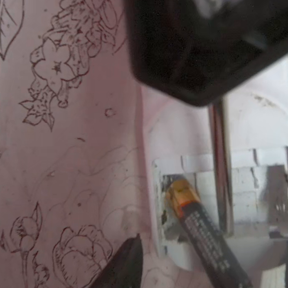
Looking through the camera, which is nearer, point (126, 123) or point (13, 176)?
point (126, 123)

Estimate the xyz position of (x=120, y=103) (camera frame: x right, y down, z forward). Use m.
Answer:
(-0.009, -0.017, 0.125)

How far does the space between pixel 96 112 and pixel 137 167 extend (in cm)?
2.9

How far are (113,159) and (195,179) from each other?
4.0cm

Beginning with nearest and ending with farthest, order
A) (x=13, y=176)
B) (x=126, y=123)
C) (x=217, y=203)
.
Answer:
1. (x=217, y=203)
2. (x=126, y=123)
3. (x=13, y=176)

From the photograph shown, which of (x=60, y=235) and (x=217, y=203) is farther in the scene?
(x=60, y=235)

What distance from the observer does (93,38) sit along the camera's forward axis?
0.412ft

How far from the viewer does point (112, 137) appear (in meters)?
0.13

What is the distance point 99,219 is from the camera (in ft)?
0.44

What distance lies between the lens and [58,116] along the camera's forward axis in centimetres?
13.5

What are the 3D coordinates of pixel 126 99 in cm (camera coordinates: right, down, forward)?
(-0.7, -1.9, 12.4)

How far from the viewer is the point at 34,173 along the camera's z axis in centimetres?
14.2

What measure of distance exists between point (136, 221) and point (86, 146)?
0.121 feet

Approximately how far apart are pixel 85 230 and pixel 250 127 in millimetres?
84

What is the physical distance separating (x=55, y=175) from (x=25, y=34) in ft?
0.20

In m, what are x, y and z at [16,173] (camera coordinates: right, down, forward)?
(-0.054, 0.010, 0.145)

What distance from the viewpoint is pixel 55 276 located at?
0.474ft

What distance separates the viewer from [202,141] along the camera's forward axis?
0.321ft

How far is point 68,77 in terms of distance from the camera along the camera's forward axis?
0.13 m

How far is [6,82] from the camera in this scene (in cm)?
14.1

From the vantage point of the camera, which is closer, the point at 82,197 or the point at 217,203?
the point at 217,203

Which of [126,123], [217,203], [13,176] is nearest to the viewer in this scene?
[217,203]

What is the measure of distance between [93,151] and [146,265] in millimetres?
50
